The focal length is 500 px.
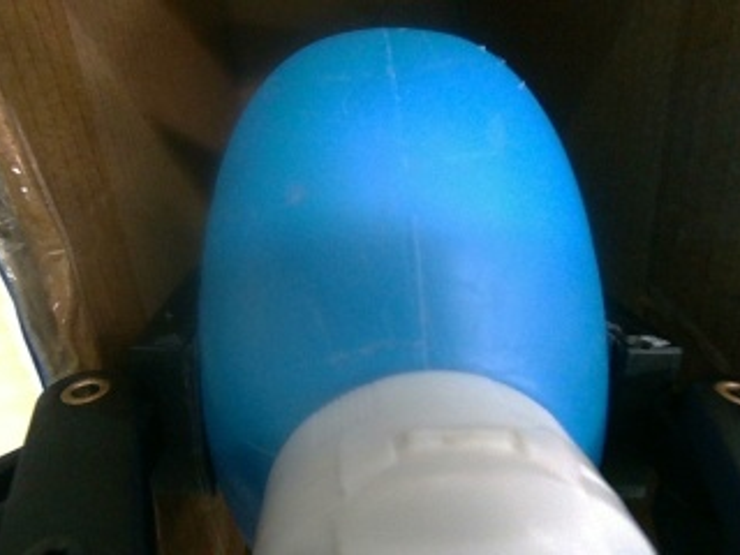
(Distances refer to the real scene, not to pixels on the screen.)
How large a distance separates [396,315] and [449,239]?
0.040 feet

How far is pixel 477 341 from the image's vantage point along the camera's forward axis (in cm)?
6.7

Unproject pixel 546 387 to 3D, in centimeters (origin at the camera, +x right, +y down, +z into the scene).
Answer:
(2.4, 1.5, 7.0)

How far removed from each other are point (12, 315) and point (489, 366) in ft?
0.85

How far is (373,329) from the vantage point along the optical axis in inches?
2.59

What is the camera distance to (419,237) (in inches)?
2.62

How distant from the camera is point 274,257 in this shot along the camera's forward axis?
69mm

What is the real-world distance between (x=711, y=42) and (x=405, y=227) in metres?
0.06

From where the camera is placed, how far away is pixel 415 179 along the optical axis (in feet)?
0.22

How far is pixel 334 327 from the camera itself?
0.07 meters

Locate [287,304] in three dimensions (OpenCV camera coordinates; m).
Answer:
(-0.011, 0.004, 0.068)

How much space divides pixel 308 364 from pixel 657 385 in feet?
0.17

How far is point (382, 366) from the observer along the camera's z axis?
66 mm

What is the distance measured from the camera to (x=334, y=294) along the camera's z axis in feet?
0.22

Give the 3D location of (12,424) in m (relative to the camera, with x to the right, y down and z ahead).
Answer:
(-0.197, 0.081, 0.261)

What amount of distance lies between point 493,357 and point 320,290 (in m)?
0.03

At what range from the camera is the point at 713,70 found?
0.268 feet
